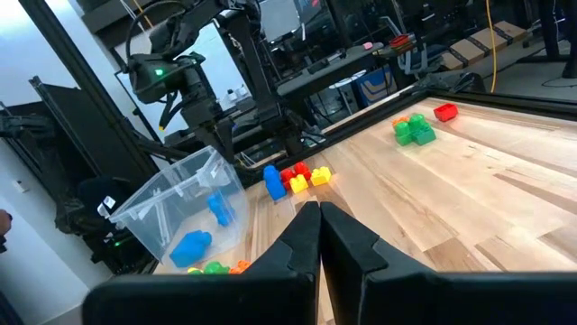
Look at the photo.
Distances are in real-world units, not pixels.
the spot at column 279, row 22 ↔ the spot at column 498, row 126 distance: 132.4 inches
lens-to-spot at column 288, row 16 distance: 133.0 inches
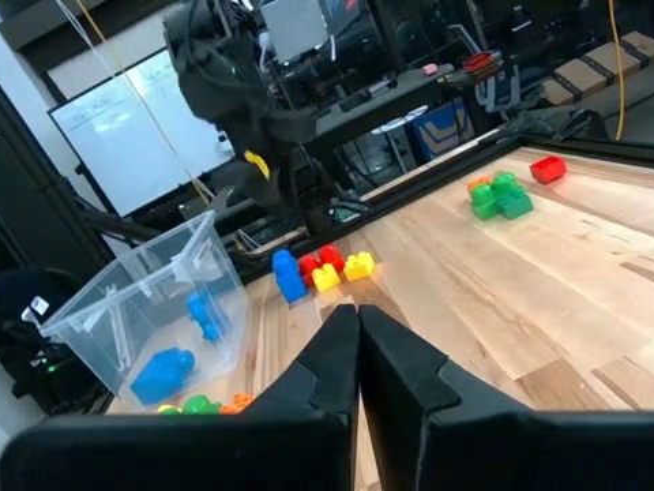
the spot at column 142, row 318 ↔ the spot at column 545, row 153 distance: 24.4 inches
lens-to-spot at column 314, row 434 distance: 1.4 inches
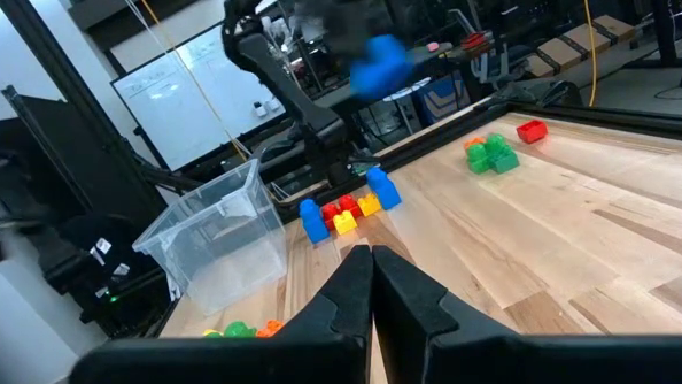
the spot at column 398, row 331 ↔ the spot at column 533, row 313 distance: 10.9 inches
lens-to-spot at column 533, row 313 distance: 11.8 inches
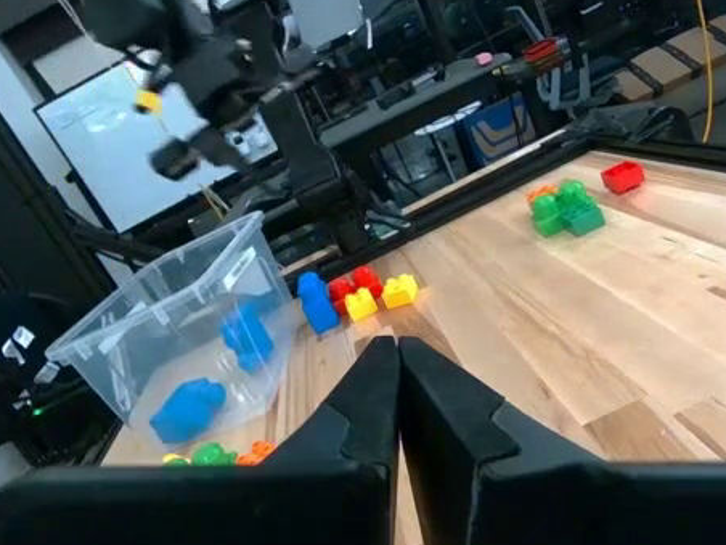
the spot at column 122, row 124 ↔ the spot at column 632, row 29 distance: 114.9 inches
lens-to-spot at column 122, row 124 distance: 129.9 inches
